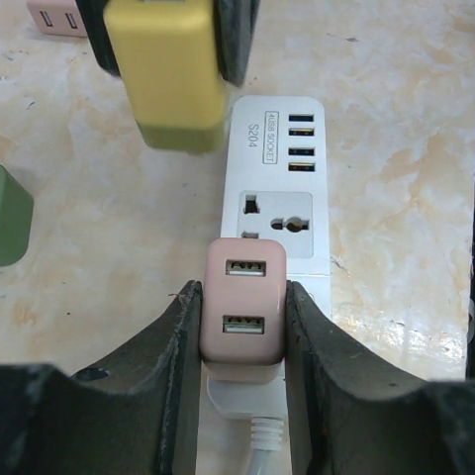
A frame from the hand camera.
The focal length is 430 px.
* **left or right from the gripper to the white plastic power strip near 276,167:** Right
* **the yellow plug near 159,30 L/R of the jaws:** Left
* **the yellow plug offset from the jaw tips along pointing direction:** 17 millimeters
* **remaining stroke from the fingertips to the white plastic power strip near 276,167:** 78 millimeters
